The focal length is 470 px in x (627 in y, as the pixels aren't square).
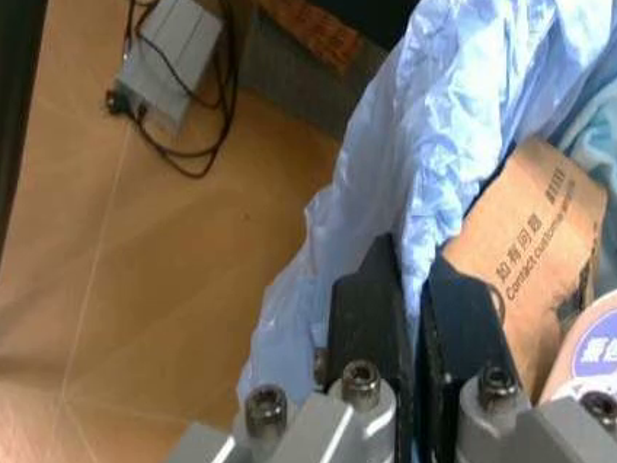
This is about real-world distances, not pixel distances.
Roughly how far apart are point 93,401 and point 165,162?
38.0 centimetres

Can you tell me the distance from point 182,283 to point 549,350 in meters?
0.854

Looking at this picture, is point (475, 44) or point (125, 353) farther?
point (125, 353)

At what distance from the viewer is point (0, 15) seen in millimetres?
376

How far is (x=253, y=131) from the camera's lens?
3.709ft

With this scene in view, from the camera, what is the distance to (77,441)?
2.540 feet

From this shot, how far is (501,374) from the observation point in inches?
3.52

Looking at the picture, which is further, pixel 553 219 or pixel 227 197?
pixel 227 197

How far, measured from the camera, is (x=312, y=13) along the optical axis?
3.520 feet

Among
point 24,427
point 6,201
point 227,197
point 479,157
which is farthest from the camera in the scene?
point 227,197

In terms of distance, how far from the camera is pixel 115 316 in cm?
86.4

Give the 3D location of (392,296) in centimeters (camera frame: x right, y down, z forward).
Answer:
(2.0, 1.2, 11.2)

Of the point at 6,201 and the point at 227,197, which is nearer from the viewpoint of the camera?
the point at 6,201

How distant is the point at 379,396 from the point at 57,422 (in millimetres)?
819

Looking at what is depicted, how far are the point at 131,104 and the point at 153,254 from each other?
24.5 centimetres

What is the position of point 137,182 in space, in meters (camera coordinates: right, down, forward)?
(-0.330, -0.069, 0.969)

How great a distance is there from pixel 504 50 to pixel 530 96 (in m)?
0.026

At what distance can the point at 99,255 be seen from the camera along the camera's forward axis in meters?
0.890

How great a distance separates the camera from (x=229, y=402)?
0.889 m

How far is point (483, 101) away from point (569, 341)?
57mm

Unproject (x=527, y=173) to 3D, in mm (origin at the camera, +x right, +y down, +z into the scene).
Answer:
(78, -15, 159)

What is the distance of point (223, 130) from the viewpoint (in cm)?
109.5

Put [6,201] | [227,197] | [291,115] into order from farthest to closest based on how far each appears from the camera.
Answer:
[291,115] > [227,197] > [6,201]
